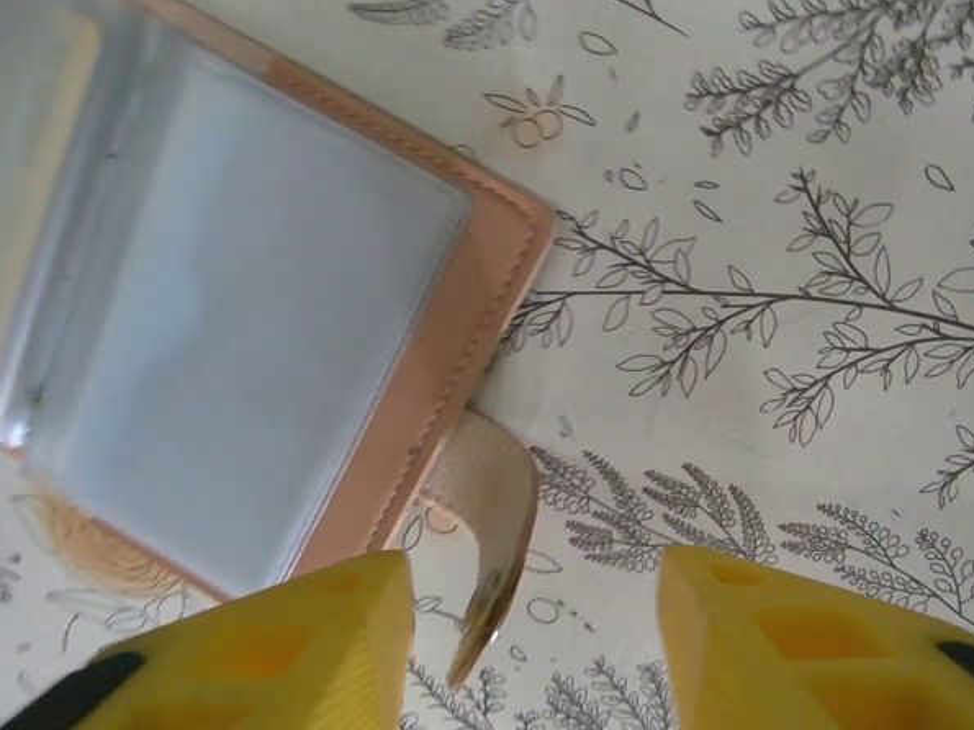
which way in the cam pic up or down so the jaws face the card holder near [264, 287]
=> up
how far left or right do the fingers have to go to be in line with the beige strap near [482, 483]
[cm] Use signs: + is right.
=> -1.0
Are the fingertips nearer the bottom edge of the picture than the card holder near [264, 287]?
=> yes
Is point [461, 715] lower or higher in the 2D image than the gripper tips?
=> lower
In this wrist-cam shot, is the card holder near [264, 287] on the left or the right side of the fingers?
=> left
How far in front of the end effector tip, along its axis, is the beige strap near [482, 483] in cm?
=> 2.9
